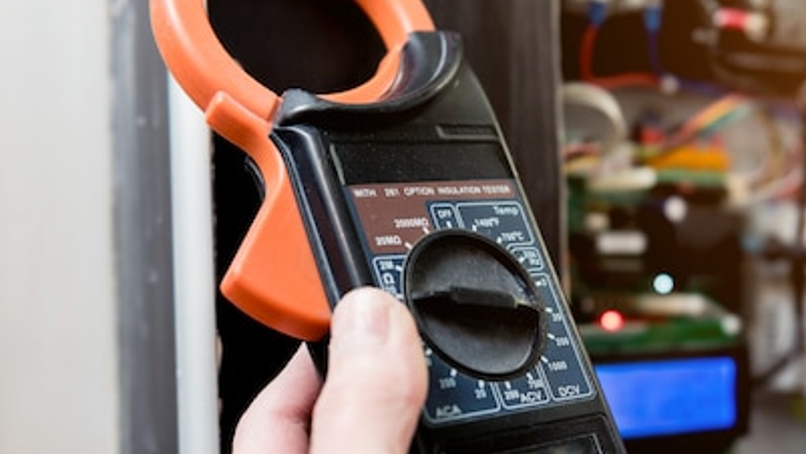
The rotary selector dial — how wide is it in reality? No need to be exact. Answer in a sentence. It's about 2 inches across.
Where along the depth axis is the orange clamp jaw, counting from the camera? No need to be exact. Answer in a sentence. Its depth is about 14 inches.
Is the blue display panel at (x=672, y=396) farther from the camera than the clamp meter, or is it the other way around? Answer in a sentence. The blue display panel is the farther one.
